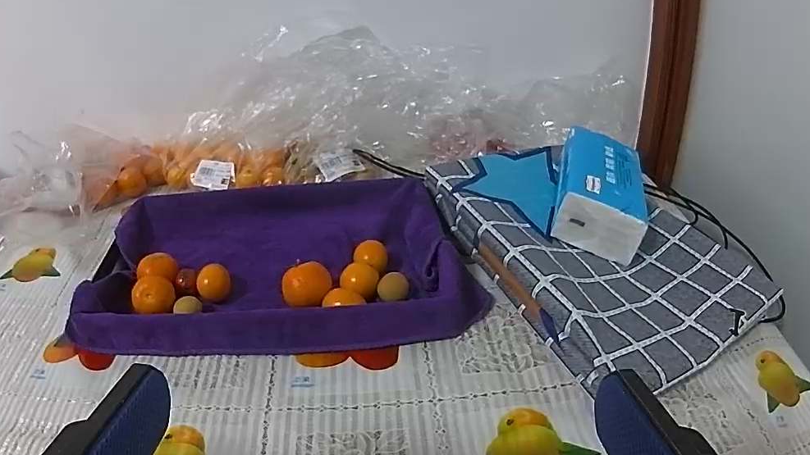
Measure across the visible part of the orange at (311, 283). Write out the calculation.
True size ≈ 4.3 cm
Opposite edges: (281, 285), (331, 282)
Size in the image = √((331 - 281)² + (285 - 282)²) = 50 px
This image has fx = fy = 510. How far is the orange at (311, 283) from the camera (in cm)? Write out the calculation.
Depth = focal length · true size / size in the image = 510 · 4.3 / 50 = 43.9 cm
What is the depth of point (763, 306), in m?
0.36
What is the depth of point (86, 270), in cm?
49.3
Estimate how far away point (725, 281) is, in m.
0.40
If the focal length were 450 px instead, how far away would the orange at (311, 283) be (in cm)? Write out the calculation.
Depth = focal length · true size / size in the image = 450 · 4.3 / 50 = 38.7 cm
